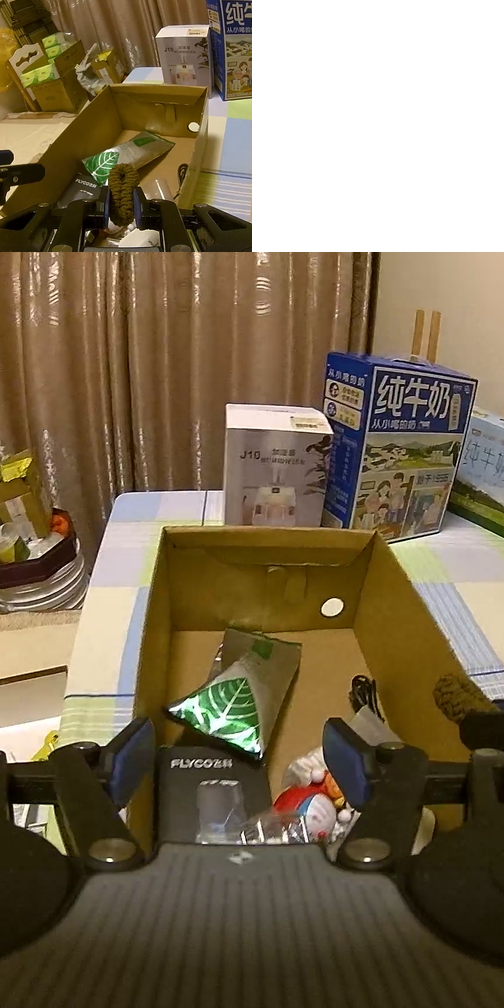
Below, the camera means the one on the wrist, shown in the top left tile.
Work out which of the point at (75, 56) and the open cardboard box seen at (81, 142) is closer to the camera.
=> the open cardboard box seen at (81, 142)
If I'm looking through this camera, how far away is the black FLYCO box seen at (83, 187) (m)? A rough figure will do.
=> 0.33 m
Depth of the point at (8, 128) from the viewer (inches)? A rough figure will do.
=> 52 in
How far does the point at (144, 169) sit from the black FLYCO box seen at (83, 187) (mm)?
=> 127 mm
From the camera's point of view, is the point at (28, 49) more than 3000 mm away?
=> no
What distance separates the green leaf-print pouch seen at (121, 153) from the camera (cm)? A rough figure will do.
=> 36 cm
